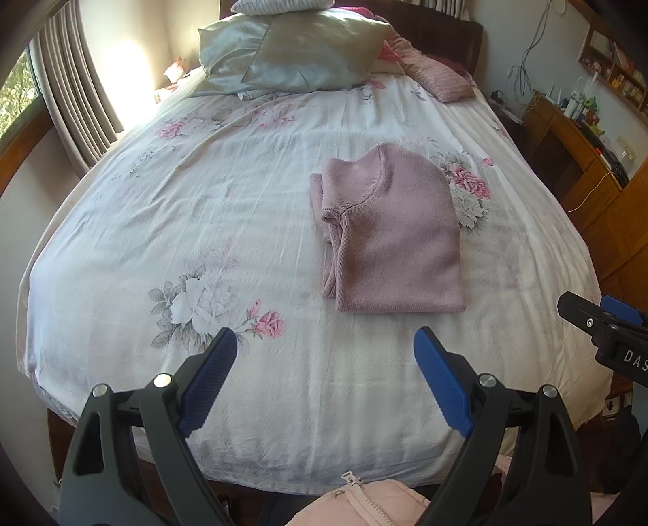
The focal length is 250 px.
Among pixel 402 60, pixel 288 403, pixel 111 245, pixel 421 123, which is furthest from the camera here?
pixel 402 60

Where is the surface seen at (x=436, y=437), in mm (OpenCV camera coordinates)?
(163, 253, 275)

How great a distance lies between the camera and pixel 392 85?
2.516 ft

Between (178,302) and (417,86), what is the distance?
1.140 meters

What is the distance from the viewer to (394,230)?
366mm

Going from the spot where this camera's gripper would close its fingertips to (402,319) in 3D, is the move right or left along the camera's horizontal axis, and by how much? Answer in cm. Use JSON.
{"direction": "right", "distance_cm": 11.5}

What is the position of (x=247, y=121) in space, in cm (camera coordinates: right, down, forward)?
(-21.9, -40.5, 58.9)

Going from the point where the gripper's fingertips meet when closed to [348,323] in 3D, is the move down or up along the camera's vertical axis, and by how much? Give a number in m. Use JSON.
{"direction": "down", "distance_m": 0.048}

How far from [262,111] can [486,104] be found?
44.91 inches

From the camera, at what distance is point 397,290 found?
1.134 ft

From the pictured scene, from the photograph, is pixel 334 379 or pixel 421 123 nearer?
pixel 334 379

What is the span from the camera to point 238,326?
342 mm

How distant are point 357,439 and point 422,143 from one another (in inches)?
26.05

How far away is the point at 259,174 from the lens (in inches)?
19.09

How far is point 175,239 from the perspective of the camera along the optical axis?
39.8cm

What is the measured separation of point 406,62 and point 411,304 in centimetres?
116.7

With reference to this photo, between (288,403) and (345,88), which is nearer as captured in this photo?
(288,403)

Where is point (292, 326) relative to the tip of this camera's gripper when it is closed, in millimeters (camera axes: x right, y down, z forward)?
(-47, 51, 218)

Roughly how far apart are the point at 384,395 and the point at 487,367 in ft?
0.588

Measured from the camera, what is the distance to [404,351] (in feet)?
1.100

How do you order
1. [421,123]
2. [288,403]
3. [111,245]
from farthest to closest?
[421,123], [111,245], [288,403]

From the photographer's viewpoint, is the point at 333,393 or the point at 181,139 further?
the point at 181,139

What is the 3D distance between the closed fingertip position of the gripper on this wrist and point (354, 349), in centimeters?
22.5

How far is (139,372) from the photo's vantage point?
0.282 m

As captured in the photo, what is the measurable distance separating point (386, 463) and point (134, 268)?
528 millimetres

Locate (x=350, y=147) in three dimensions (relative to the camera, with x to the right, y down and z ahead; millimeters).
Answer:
(58, -272, 525)

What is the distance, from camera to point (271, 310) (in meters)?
0.357
